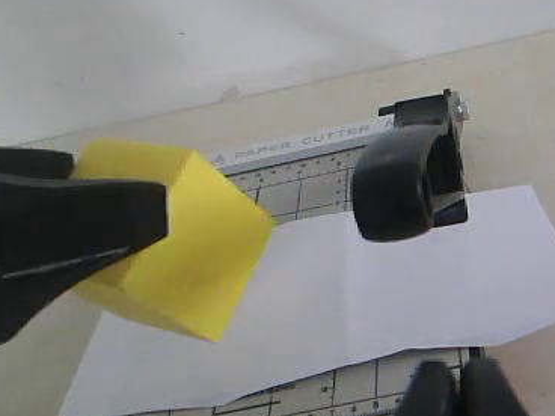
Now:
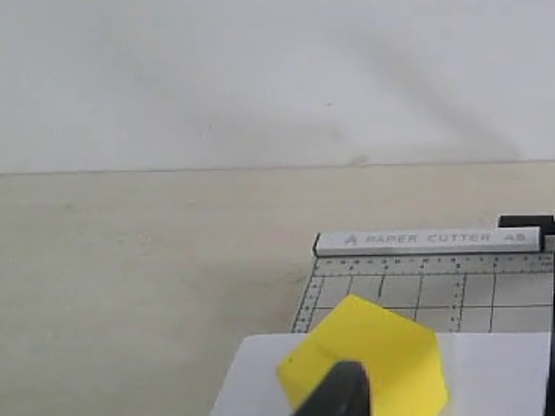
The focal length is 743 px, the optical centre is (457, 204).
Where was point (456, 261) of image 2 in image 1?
[336, 159]
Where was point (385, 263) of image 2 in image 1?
[259, 176]
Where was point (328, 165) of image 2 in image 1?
[198, 104]
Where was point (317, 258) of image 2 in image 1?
hidden
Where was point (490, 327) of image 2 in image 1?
hidden
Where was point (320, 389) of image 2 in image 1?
on the gripper
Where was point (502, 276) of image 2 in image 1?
hidden
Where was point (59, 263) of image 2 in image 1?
out of view
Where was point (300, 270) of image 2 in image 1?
hidden
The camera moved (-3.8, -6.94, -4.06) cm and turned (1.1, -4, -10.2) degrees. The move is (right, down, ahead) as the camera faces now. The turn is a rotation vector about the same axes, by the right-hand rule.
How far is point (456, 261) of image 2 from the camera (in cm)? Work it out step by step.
Match in image 1: (336, 159)
Lens distortion: small
Without the rotation = (336, 159) rotated by (-1.1, 4, 10.2) degrees = (397, 158)
Disparity in y = 158 - 261 = -103 px
Pixels from centre = 158 - 204 = -46 px
Depth = (focal length * move down - pixels from centre * move ahead) / disparity = (743 * (-6.94) - (-46) * (-4.06)) / (-103) = (-5156.42 - 186.76) / (-103) = -5343.18 / (-103) = 51.9 cm
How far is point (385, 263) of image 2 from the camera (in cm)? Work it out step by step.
Match in image 1: (259, 176)
Lens distortion: small
Without the rotation = (259, 176) rotated by (-1.1, 4, 10.2) degrees = (320, 161)
Disparity in y = 161 - 263 = -102 px
Pixels from centre = 161 - 204 = -43 px
Depth = (focal length * move down - pixels from centre * move ahead) / disparity = (743 * (-6.94) - (-43) * (-4.06)) / (-102) = (-5156.42 - 174.58) / (-102) = -5331 / (-102) = 52.3 cm
